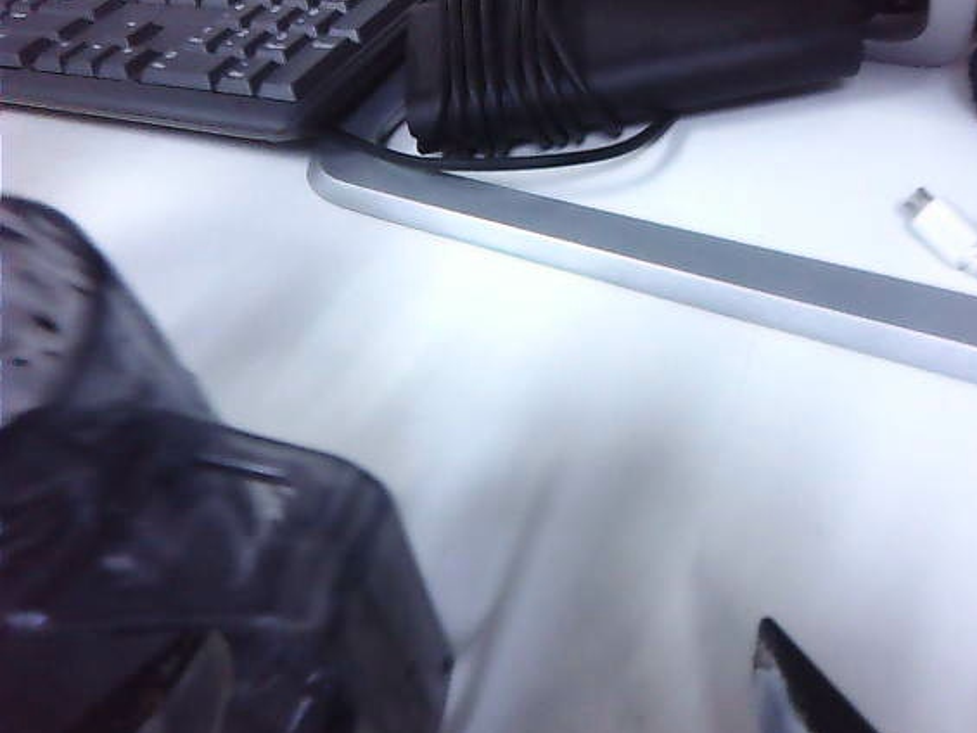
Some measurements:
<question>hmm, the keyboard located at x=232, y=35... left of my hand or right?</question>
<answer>Left</answer>
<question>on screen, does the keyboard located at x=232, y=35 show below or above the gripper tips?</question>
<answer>Above</answer>
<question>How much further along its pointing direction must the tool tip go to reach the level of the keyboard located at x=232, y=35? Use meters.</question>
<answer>0.248 meters</answer>
